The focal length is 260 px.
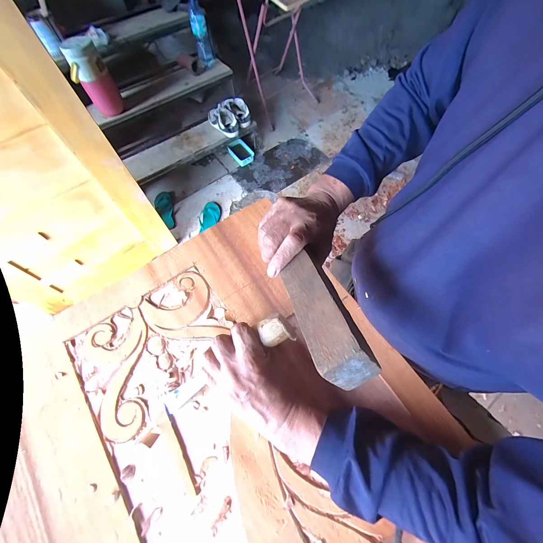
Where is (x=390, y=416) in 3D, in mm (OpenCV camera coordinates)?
(164, 199, 358)

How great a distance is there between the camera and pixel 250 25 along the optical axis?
6.270 feet

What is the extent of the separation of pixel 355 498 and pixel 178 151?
5.082 feet

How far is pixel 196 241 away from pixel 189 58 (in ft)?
4.653

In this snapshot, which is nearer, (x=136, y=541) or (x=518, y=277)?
(x=518, y=277)

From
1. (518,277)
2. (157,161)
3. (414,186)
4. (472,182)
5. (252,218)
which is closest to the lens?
(518,277)

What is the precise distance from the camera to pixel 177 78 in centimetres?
135.2

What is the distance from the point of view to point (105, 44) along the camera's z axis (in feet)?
3.542

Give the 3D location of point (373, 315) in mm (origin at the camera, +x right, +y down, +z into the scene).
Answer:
(147, 63, 374)

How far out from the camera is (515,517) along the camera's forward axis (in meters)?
0.211

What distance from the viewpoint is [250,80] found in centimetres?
174.7

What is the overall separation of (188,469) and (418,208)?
1.370 ft

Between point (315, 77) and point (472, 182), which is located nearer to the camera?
point (472, 182)

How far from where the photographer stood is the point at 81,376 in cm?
37.2

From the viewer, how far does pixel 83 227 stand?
105.4cm

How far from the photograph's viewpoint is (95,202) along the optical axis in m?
1.012

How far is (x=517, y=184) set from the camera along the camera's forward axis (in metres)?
0.175

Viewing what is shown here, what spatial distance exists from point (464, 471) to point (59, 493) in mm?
466

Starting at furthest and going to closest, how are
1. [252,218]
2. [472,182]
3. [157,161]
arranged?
1. [157,161]
2. [252,218]
3. [472,182]

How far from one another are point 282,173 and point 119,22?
102.5 centimetres

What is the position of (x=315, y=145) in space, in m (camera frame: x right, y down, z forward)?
(0.300, -0.856, 1.769)

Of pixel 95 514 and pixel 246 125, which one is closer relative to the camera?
pixel 95 514
